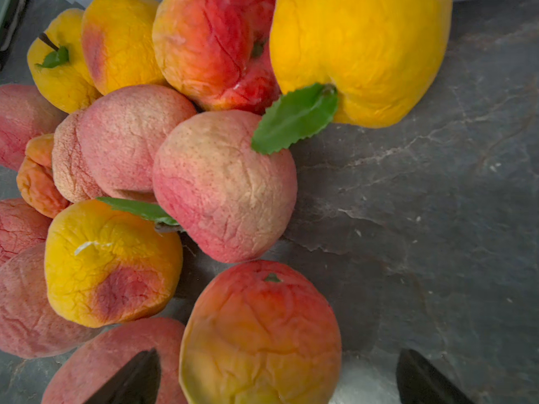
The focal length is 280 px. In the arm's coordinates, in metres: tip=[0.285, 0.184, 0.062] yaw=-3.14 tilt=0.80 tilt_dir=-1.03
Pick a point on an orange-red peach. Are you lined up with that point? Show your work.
Orange-red peach: at (258, 353)
Where the gripper would land if it went straight down: (279, 363)
Offset right in the picture: about -0.003 m
Offset up in the picture: about 0.004 m
Picture right, in the arm's axes = (cos(yaw), sin(yaw)) = (cos(-3.14), sin(-3.14)) = (-1.000, -0.002)
Picture up, in the arm's axes = (-sin(yaw), cos(yaw)) = (0.002, -1.000)
Move = offset right * picture right + offset up * picture up = -0.003 * (-1.000, -0.002) + 0.004 * (0.002, -1.000) = (0.003, -0.004) m
New position = tip + move = (0.285, 0.184) + (0.003, -0.004) = (0.288, 0.180) m
Distance to move = sqrt(0.003^2 + (-0.004)^2) = 0.005 m
Lined up (within 0.02 m)? 0.005 < 0.02, so yes
